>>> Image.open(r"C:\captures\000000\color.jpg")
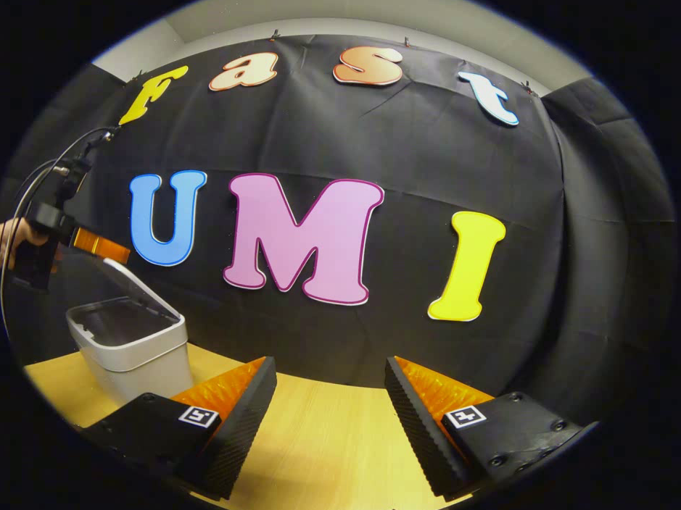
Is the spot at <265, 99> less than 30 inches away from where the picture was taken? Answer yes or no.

Yes

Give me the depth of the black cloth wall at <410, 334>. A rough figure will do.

Around 21 inches

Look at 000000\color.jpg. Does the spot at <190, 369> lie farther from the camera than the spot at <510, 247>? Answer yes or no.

No

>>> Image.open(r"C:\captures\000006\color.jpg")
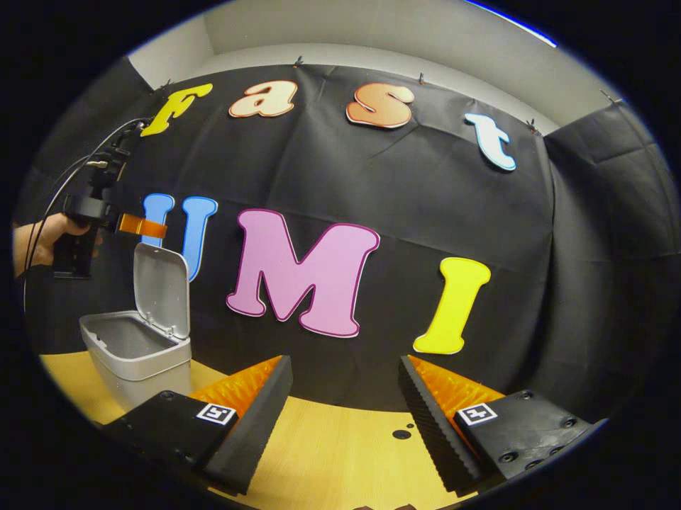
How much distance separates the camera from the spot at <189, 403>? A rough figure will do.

Around 2 inches

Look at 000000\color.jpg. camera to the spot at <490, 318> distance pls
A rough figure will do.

Around 21 inches

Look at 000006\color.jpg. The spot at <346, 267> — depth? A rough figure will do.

Around 21 inches

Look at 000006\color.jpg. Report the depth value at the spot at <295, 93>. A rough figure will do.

Around 22 inches

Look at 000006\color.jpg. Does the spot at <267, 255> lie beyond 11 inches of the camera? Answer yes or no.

Yes

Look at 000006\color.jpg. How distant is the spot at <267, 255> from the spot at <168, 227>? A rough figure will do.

Around 14 inches

